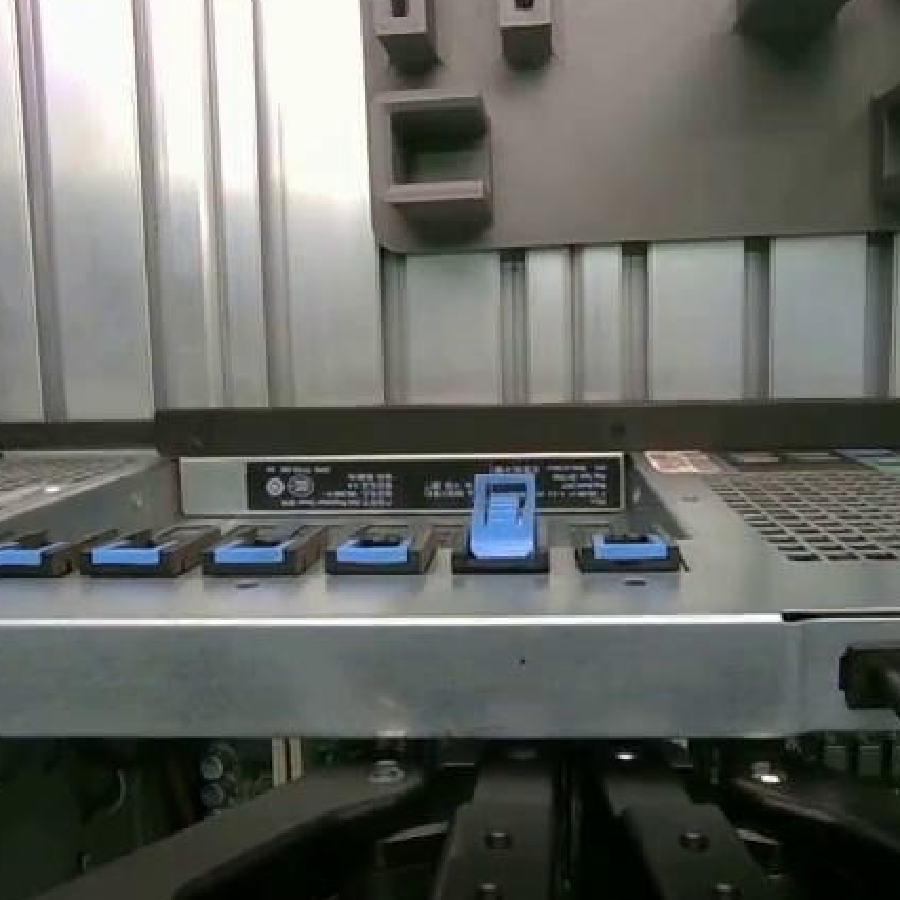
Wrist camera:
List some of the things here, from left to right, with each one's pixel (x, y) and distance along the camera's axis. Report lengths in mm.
1. blue latch: [119, 551], 135 mm
2. blue latch: [243, 551], 135 mm
3. blue latch: [369, 549], 134 mm
4. blue latch: [504, 521], 145 mm
5. blue latch: [620, 549], 132 mm

